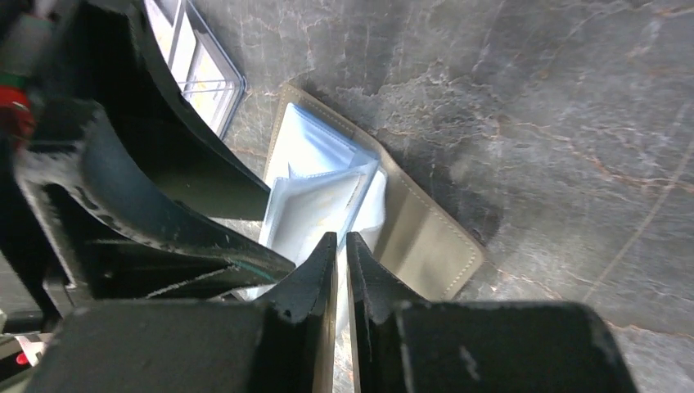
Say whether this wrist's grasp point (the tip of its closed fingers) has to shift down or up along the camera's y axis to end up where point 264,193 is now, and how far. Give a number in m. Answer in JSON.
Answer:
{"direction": "up", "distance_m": 0.019}

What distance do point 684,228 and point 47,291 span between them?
209 millimetres

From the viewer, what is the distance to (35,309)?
11.3cm

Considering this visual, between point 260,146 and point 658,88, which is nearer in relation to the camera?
point 658,88

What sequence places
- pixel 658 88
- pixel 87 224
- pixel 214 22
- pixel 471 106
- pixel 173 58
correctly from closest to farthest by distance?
pixel 87 224
pixel 658 88
pixel 471 106
pixel 214 22
pixel 173 58

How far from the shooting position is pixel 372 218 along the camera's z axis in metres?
0.209

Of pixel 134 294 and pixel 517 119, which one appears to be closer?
pixel 134 294

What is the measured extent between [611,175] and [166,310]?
0.157 m

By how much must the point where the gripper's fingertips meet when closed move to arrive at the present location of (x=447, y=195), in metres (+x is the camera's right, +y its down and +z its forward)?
(0.054, -0.018, 0.032)

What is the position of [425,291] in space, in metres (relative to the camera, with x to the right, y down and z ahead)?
(0.047, 0.055, 0.208)

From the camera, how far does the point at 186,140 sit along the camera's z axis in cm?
14.0

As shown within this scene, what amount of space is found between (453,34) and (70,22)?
14.0cm

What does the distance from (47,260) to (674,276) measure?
0.214m

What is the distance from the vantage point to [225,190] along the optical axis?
0.166 meters

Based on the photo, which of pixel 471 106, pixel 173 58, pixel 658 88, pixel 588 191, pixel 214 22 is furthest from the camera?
pixel 173 58

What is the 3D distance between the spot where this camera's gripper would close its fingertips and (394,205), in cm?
6.5

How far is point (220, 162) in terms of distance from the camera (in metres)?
0.152

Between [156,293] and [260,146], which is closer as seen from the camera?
[156,293]

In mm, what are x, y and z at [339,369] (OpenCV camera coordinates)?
(-5, 141, 288)

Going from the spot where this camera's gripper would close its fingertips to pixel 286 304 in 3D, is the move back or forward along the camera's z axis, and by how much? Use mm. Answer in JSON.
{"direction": "back", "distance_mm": 74}

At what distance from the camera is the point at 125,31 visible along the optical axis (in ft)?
0.347

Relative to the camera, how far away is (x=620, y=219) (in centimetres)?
13.6

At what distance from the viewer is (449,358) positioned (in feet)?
0.100

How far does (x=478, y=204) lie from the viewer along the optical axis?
0.172m

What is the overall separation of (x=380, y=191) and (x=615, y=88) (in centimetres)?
11.5

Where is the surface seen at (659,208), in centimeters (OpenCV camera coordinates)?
(11.4, 0.4, 12.8)

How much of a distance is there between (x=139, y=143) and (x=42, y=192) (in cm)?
6.9
